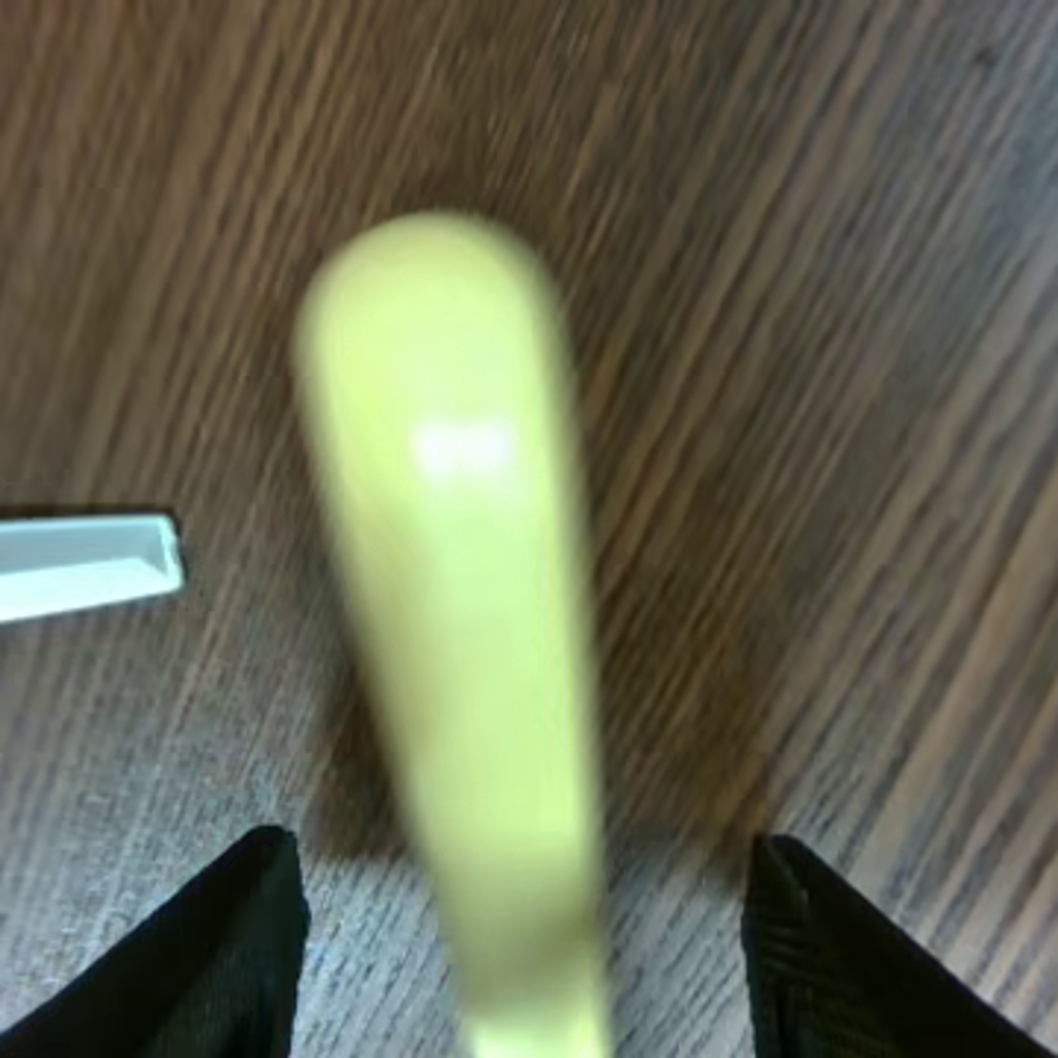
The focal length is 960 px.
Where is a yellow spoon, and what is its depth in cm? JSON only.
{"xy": [430, 327], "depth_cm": 8.2}
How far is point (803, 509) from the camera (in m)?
0.092
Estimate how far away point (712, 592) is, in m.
0.094
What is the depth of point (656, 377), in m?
0.091
